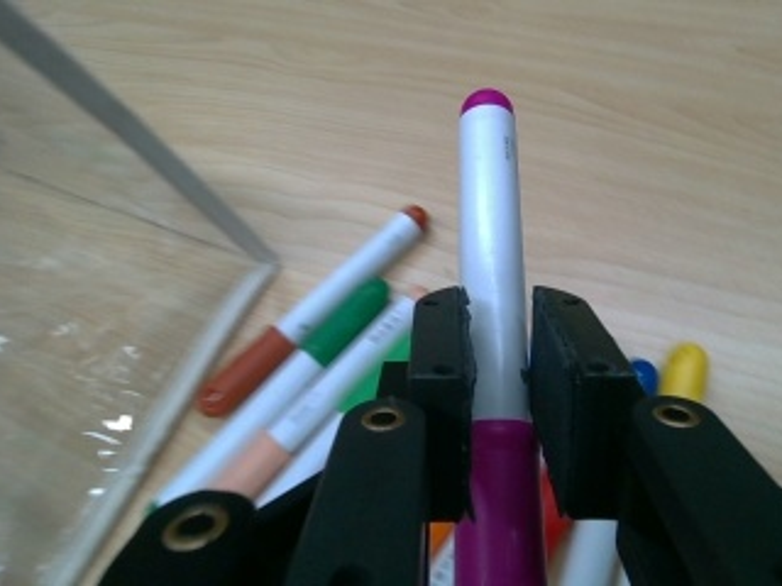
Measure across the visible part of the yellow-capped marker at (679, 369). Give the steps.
Real span ≈ 1.6 cm
Edges: (664, 367), (707, 374)
Span in pixels = √((707 − 664)² + (374 − 367)²) = 44 px
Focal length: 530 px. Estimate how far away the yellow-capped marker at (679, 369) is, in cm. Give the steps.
Distance = focal length × real span / span in pixels = 530 × 1.6 / 44 = 19.3 cm
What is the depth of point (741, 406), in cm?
20.5
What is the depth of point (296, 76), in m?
0.341
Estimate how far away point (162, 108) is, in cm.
34.5
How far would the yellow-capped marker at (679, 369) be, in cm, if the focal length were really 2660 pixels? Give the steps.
Distance = focal length × real span / span in pixels = 2660 × 1.6 / 44 = 96.7 cm
